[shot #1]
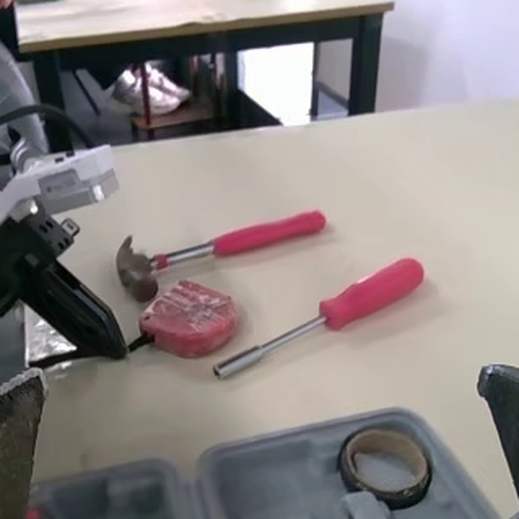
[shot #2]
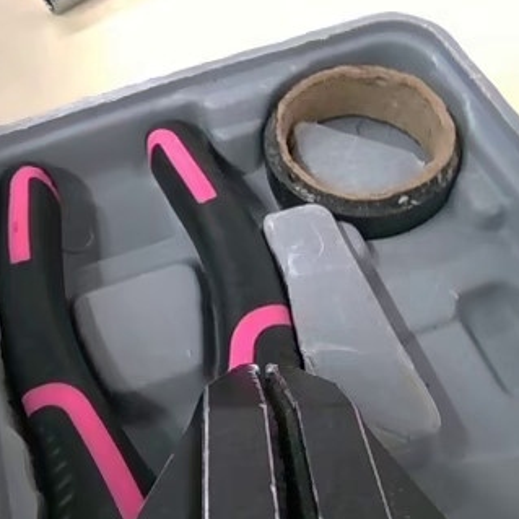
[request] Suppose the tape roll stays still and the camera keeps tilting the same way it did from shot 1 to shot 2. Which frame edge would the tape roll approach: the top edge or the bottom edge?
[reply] the top edge
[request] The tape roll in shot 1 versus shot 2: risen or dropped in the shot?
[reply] dropped
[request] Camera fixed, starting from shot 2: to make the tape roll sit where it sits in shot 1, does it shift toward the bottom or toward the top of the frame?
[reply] toward the bottom
